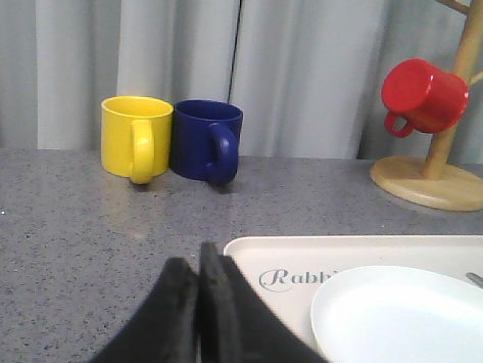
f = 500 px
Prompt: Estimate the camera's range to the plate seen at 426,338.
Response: 387mm

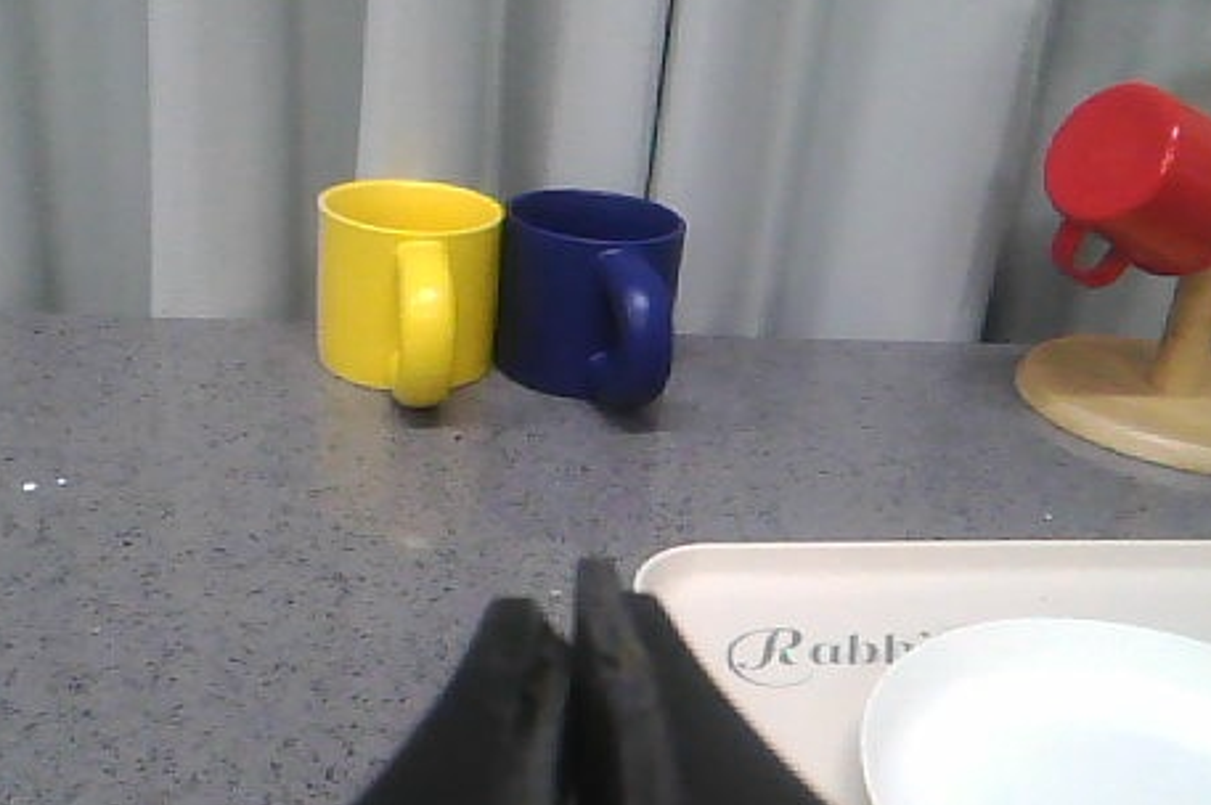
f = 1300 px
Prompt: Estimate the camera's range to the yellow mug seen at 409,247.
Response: 575mm

